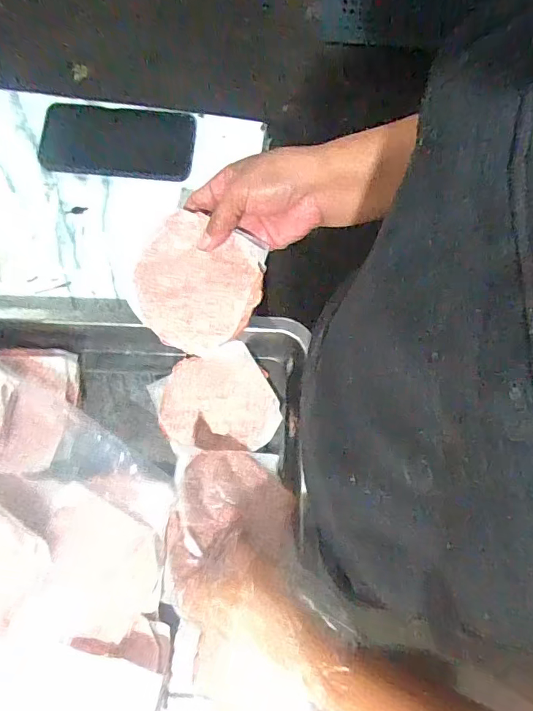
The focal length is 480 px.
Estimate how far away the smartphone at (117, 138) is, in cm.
54.2
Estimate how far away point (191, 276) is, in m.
0.400
